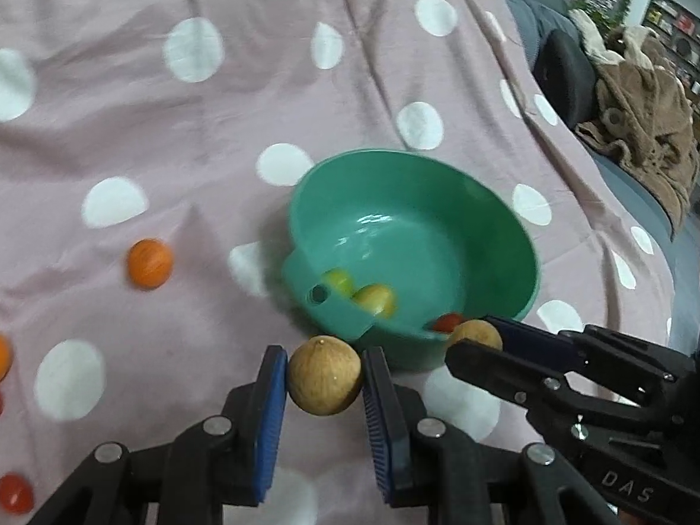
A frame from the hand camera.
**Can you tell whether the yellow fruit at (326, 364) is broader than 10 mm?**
Yes

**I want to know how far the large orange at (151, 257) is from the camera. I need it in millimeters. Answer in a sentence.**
The large orange at (151, 257) is at a depth of 266 mm.

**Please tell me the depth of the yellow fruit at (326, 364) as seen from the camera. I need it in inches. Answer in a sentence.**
From where the picture was taken, the yellow fruit at (326, 364) is about 4.0 in away.

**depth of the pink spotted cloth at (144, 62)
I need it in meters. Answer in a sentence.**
The camera sees the pink spotted cloth at (144, 62) at a depth of 0.273 m.

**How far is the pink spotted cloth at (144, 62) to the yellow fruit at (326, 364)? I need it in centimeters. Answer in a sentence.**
The 3D distance between the pink spotted cloth at (144, 62) and the yellow fruit at (326, 364) comes to 33.0 cm.

